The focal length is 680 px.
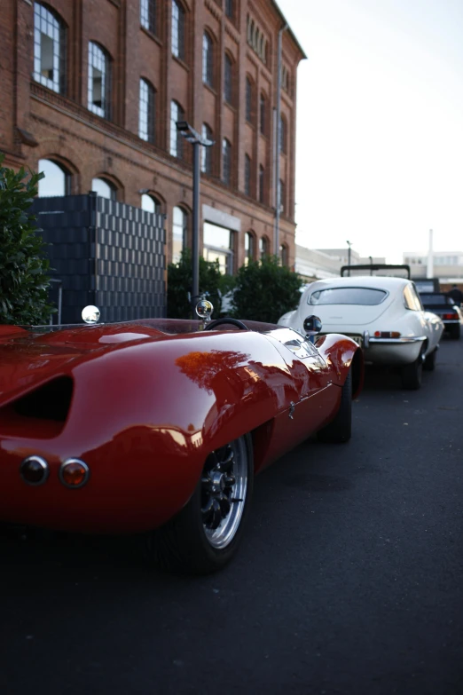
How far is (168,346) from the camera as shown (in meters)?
2.80

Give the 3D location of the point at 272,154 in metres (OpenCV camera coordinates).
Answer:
(2.21, -10.38, 36.25)

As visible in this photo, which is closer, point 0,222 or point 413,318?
point 0,222

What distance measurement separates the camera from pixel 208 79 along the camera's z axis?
28.5m

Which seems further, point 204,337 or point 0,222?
point 0,222

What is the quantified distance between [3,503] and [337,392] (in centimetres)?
297

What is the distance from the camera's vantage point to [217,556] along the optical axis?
2875 millimetres

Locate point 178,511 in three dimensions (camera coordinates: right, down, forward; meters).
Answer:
(-0.20, 0.63, 2.58)

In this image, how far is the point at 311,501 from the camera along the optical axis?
4023 millimetres

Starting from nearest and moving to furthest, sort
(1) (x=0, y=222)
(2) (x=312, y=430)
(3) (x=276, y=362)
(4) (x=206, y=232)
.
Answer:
1. (3) (x=276, y=362)
2. (2) (x=312, y=430)
3. (1) (x=0, y=222)
4. (4) (x=206, y=232)

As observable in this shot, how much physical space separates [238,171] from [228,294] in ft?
46.1

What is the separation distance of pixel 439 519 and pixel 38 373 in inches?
91.8

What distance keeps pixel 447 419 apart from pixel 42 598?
522 cm

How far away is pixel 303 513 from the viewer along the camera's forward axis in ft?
12.4

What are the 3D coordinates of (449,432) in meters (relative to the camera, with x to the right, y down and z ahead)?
(2.02, 0.79, 6.26)

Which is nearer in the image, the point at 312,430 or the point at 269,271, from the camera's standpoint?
the point at 312,430

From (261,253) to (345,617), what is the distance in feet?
108

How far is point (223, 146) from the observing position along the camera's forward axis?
30.2 m

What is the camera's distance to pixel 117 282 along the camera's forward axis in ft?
47.0

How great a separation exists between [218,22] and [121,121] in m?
10.8

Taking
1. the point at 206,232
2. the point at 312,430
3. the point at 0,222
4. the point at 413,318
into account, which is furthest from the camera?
the point at 206,232

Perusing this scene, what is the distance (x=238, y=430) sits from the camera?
2.85 meters

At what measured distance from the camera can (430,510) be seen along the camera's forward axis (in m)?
3.86
